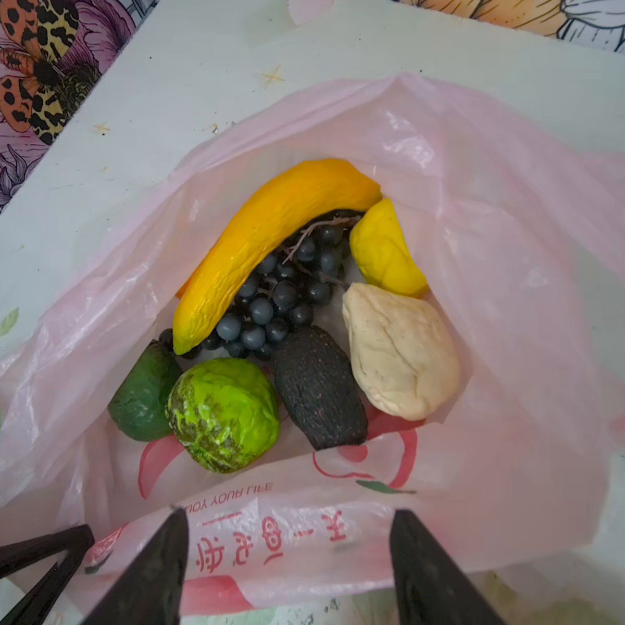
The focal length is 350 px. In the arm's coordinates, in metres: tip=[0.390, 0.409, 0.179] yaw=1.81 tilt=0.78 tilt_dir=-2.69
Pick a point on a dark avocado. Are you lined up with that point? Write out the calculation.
Dark avocado: at (316, 383)
Where the gripper would land if lowered vertically: (339, 474)
Error right in the image ≈ -0.010 m
Error up in the image ≈ 0.054 m
Image right, in the arm's axes = (cos(yaw), sin(yaw)) = (cos(1.81), sin(1.81)) = (-0.237, 0.972)
Image up, in the arm's axes = (-sin(yaw), cos(yaw)) = (-0.972, -0.237)
Move = error right × image right + error up × image up = -0.010 × (-0.237, 0.972) + 0.054 × (-0.972, -0.237) = (-0.050, -0.023) m
Goal = tip + move = (0.390, 0.409) + (-0.050, -0.023) = (0.340, 0.386) m
Length of the move = √((-0.050)² + (-0.023)²) = 0.055 m
Lined up (within 0.02 m)? 0.055 ≥ 0.02, so no
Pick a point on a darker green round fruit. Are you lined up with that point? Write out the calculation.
Darker green round fruit: at (139, 400)
Where the gripper would land if lowered vertically: (339, 474)
Error right in the image ≈ -0.132 m
Error up in the image ≈ 0.045 m
Image right, in the arm's axes = (cos(yaw), sin(yaw)) = (cos(1.81), sin(1.81)) = (-0.237, 0.972)
Image up, in the arm's axes = (-sin(yaw), cos(yaw)) = (-0.972, -0.237)
Move = error right × image right + error up × image up = -0.132 × (-0.237, 0.972) + 0.045 × (-0.972, -0.237) = (-0.012, -0.139) m
Goal = tip + move = (0.390, 0.409) + (-0.012, -0.139) = (0.378, 0.270) m
Length of the move = √((-0.012)² + (-0.139)²) = 0.140 m
Lined up (within 0.02 m)? 0.140 ≥ 0.02, so no
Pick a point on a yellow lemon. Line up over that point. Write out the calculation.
Yellow lemon: at (382, 257)
Where the gripper would land if lowered vertically: (339, 474)
Error right in the image ≈ 0.035 m
Error up in the image ≈ 0.125 m
Image right, in the arm's axes = (cos(yaw), sin(yaw)) = (cos(1.81), sin(1.81)) = (-0.237, 0.972)
Image up, in the arm's axes = (-sin(yaw), cos(yaw)) = (-0.972, -0.237)
Move = error right × image right + error up × image up = 0.035 × (-0.237, 0.972) + 0.125 × (-0.972, -0.237) = (-0.130, 0.004) m
Goal = tip + move = (0.390, 0.409) + (-0.130, 0.004) = (0.260, 0.413) m
Length of the move = √((-0.130)² + 0.004²) = 0.130 m
Lined up to begin with (within 0.02 m)? 0.130 ≥ 0.02, so no
